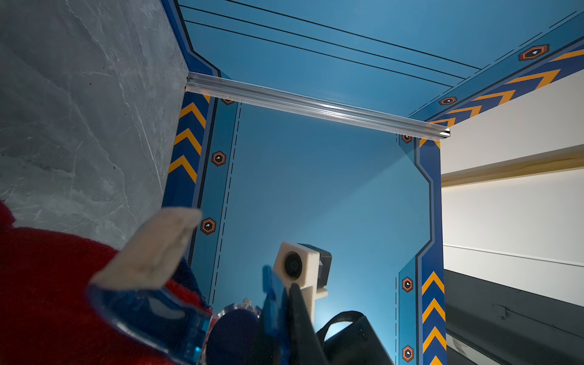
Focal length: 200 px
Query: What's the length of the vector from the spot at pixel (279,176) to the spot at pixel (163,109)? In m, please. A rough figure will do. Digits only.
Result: 0.36
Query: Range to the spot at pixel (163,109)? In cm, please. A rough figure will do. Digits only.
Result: 46
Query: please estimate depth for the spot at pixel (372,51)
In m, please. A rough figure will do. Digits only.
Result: 0.50
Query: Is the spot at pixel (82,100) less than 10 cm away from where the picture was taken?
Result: no
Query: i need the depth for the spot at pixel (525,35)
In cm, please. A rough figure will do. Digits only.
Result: 42
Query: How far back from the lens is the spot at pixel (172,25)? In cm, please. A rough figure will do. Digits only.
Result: 48
